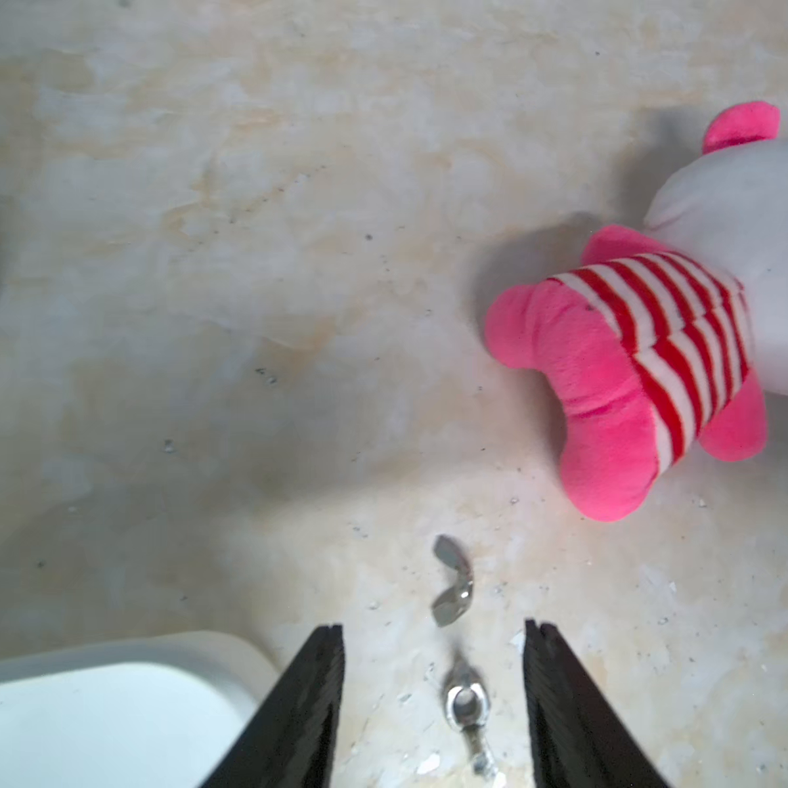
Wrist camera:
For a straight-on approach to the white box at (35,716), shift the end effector 164 mm to the left and 98 mm down.
